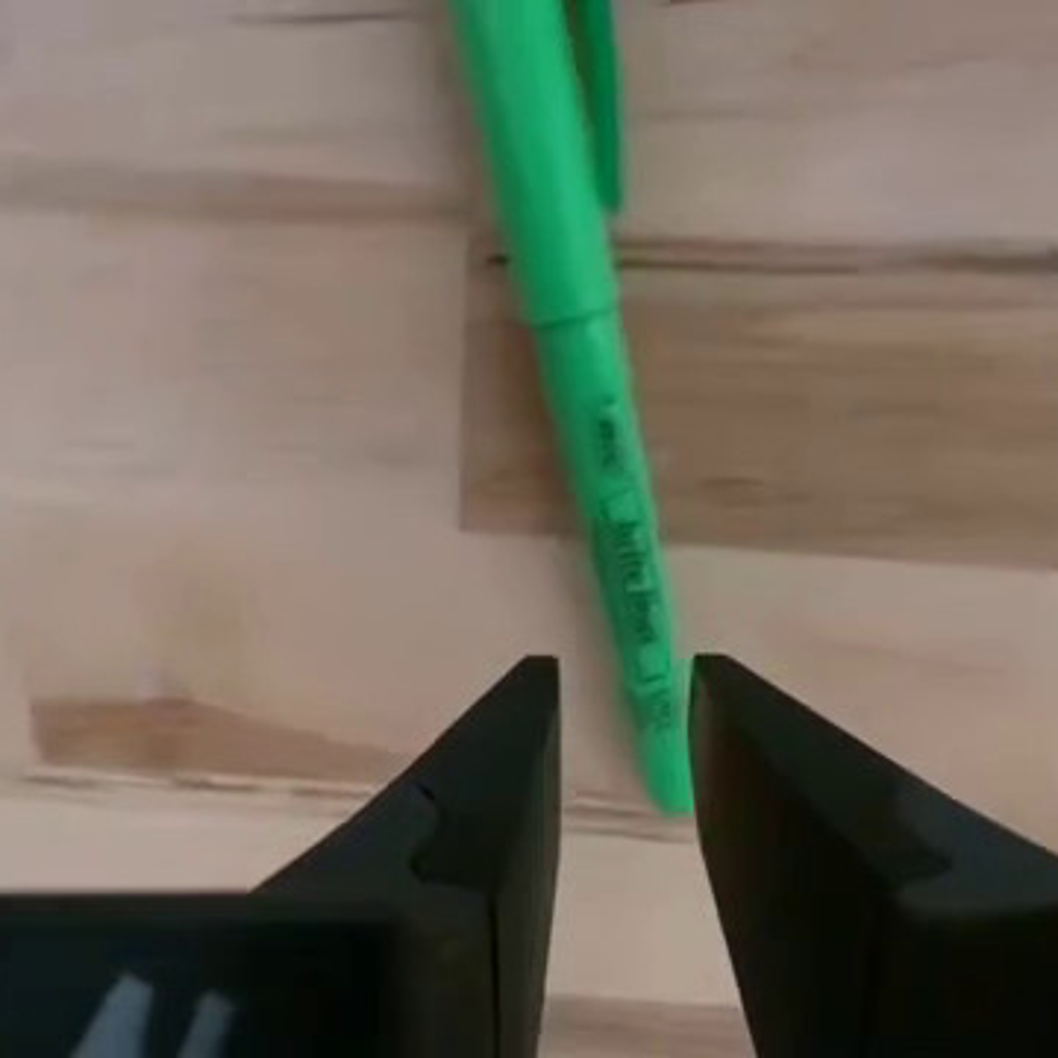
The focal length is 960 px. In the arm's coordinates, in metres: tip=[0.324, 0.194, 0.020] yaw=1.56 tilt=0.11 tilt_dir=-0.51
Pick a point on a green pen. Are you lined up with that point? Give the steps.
Green pen: at (551, 171)
Where the gripper would land: (632, 604)
Gap right in the image ≈ -0.012 m
Gap up in the image ≈ 0.054 m
Image right, in the arm's axes = (cos(yaw), sin(yaw)) = (cos(1.56), sin(1.56)) = (0.011, 1.000)
Image up, in the arm's axes = (-sin(yaw), cos(yaw)) = (-1.000, 0.011)
Move = gap right × image right + gap up × image up = -0.012 × (0.011, 1.000) + 0.054 × (-1.000, 0.011) = (-0.054, -0.011) m
Goal = tip + move = (0.324, 0.194) + (-0.054, -0.011) = (0.270, 0.183) m
Length of the move = √((-0.054)² + (-0.011)²) = 0.055 m
Lined up (within 0.02 m)? 0.055 ≥ 0.02, so no
